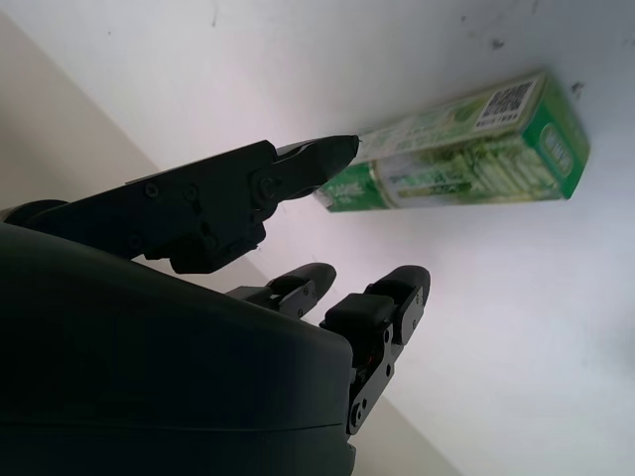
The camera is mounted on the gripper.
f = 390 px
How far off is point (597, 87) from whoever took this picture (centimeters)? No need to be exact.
14 cm
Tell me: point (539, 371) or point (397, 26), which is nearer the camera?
Point (397, 26)
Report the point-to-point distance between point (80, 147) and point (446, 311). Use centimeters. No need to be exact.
55 cm
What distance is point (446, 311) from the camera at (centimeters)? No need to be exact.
31 cm
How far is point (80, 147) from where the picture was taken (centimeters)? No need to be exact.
56 cm
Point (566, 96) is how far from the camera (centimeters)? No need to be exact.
15 cm
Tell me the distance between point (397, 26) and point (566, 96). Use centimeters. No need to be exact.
8 cm
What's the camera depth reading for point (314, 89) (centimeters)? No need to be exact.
24 cm
